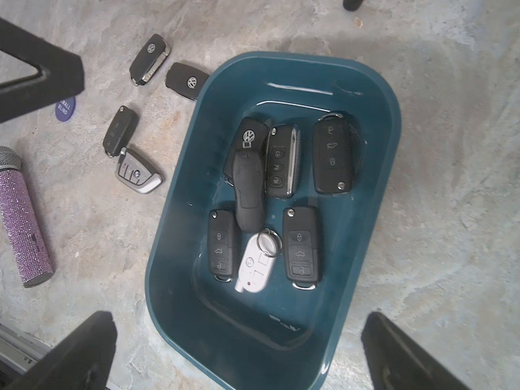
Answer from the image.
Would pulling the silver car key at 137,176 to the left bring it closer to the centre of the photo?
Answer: No
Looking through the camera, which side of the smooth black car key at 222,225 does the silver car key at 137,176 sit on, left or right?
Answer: Left
